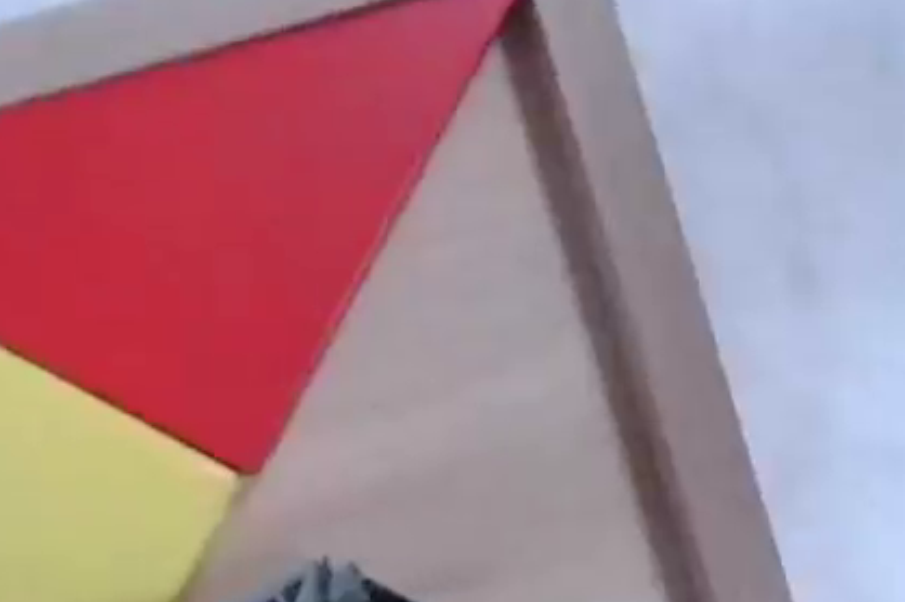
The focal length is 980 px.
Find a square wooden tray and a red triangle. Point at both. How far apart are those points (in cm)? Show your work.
Square wooden tray: at (514, 438), depth ~ 12.6 cm
Red triangle: at (163, 232), depth ~ 11.5 cm
Difference across the image ~ 4.9 cm
Depth difference = 12.6 - 11.5 = 1.1 cm
Total distance = sqrt(difference across the image**2 + depth difference**2) = sqrt(4.9**2 + 1.1**2) = 5.0 cm
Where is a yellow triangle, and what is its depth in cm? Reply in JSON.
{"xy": [9, 529], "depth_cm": 11.4}
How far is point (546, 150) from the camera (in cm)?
12.3
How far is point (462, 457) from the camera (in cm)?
12.6
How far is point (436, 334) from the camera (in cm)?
12.5
